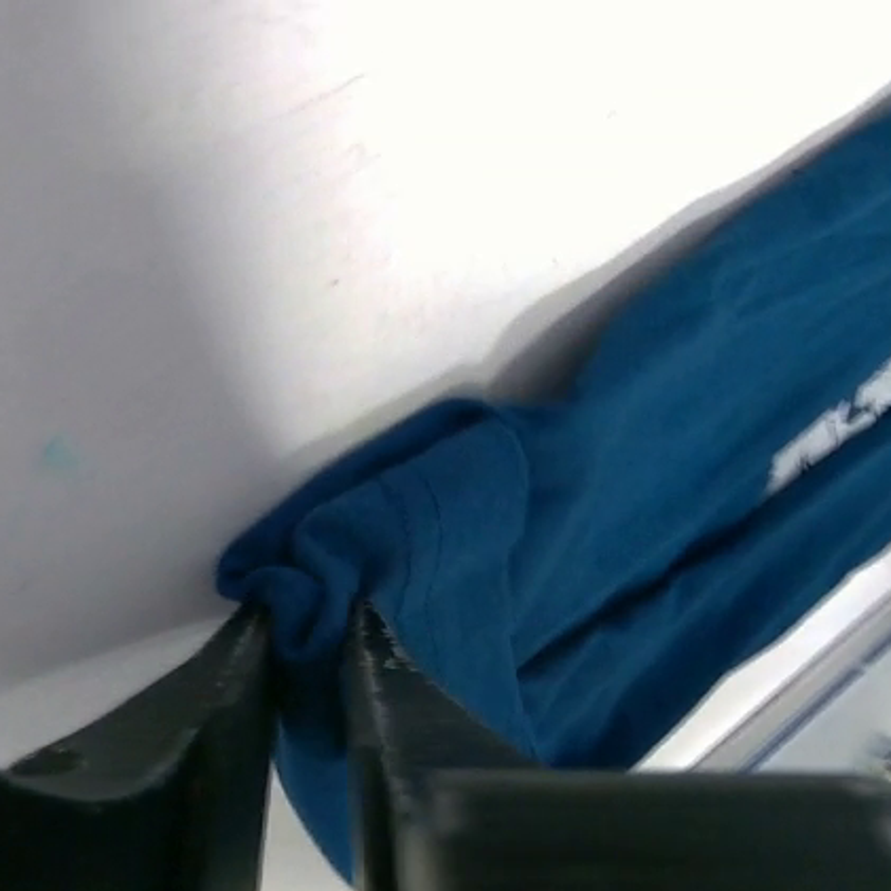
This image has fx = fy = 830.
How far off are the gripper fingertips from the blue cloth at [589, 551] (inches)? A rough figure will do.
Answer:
3 in.
